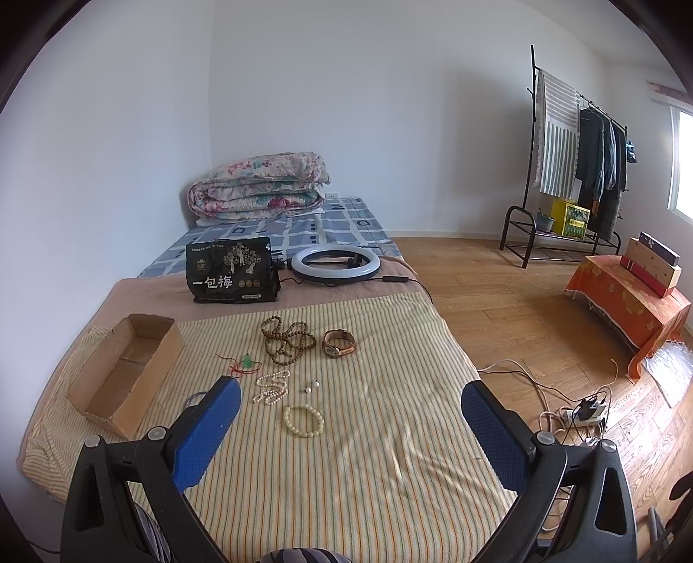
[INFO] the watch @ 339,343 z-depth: 49.1cm
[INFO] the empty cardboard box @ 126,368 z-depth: 39.0cm
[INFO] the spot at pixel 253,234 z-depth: 106.7cm
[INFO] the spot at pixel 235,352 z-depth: 46.4cm
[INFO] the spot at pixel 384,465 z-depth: 29.3cm
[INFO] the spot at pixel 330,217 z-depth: 129.7cm
